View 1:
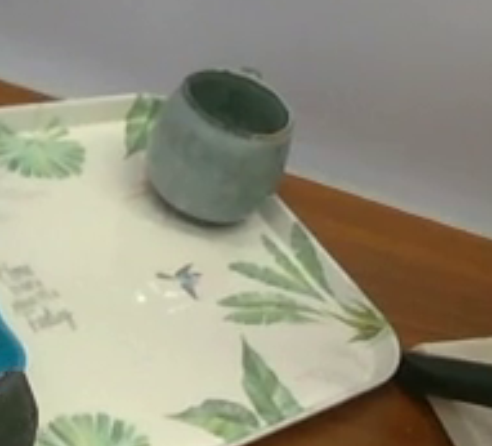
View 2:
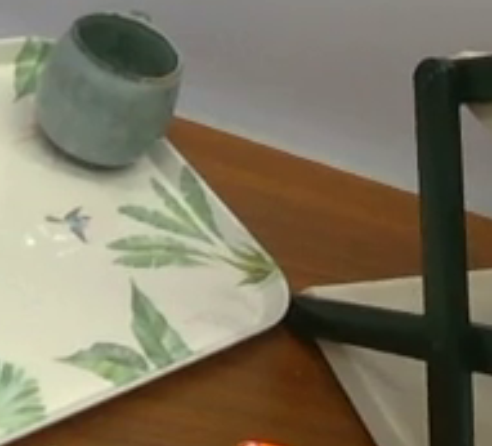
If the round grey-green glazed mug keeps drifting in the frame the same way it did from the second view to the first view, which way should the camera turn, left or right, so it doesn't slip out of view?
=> right
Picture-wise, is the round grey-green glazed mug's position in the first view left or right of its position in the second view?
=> right
